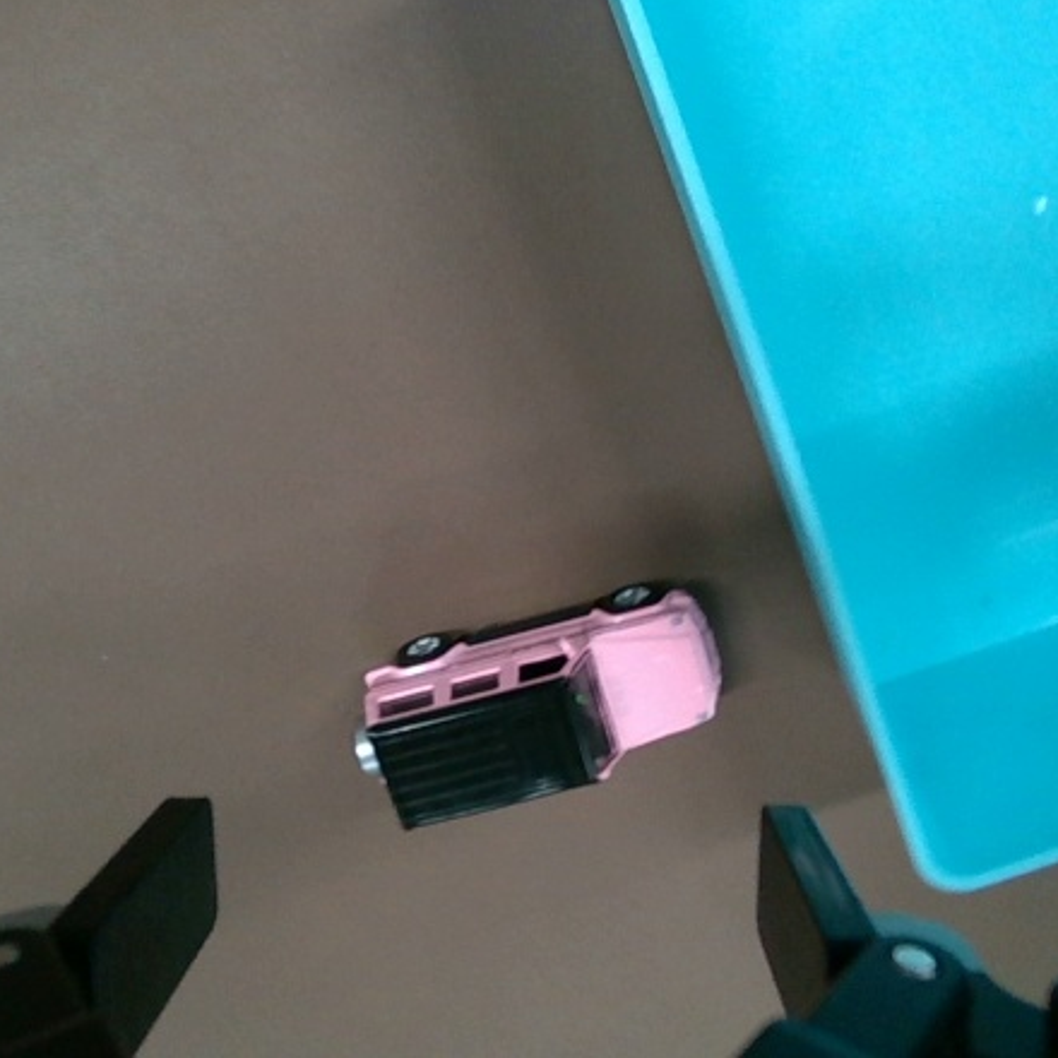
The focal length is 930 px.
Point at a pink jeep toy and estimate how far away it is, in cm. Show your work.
Position in the image: (498, 715)
Opposite edges: (357, 746), (717, 659)
Span in pixels = sqrt((717 - 357)^2 + (746 - 659)^2) = 370 px
Physical span: about 12.2 cm
Depth = focal length * physical span / span in pixels = 930 * 12.2 / 370 = 30.7 cm
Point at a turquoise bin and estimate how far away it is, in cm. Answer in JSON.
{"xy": [991, 150], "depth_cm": 29.0}
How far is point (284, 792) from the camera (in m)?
0.35
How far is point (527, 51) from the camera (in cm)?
27.8
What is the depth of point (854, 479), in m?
0.32
